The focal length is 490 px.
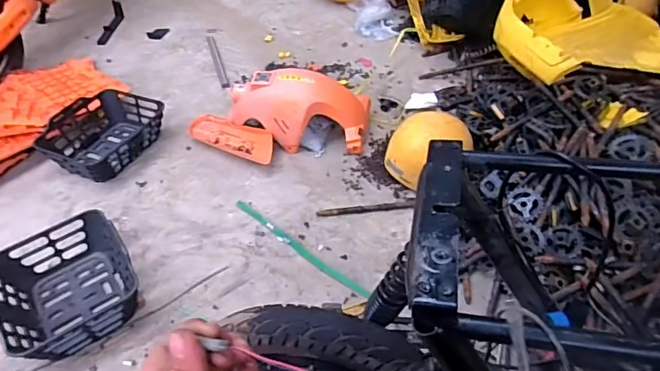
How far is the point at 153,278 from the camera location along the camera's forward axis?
123.3cm

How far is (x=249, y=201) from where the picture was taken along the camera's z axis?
1.408 meters

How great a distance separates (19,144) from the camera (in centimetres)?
160.8

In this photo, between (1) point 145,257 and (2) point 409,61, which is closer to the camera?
(1) point 145,257

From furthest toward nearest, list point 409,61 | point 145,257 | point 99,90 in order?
point 409,61 → point 99,90 → point 145,257

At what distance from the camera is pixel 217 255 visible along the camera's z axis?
1.274m

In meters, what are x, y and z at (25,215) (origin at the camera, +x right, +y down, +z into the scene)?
(-0.914, 0.091, 1.461)

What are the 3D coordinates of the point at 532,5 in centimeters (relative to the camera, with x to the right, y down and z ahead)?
(70.5, -62.5, 168.9)

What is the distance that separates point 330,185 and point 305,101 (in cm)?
26.3

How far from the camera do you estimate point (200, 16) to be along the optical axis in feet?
7.866

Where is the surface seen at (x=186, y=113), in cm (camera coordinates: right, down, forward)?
(-54.9, -27.5, 186.2)

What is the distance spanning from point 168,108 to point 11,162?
0.564m

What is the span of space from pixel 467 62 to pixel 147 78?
130.3 cm

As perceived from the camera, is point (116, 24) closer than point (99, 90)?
No

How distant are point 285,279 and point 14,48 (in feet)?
5.599

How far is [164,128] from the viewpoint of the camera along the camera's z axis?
1756mm

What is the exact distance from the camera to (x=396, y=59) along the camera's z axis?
199.9cm

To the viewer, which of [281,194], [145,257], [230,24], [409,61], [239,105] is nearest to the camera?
[145,257]

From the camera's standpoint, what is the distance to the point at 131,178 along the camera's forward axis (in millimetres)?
1524

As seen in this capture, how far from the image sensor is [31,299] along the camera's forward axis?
1.194m

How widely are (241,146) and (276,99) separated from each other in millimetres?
219

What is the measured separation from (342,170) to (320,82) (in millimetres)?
276

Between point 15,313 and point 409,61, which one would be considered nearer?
point 15,313
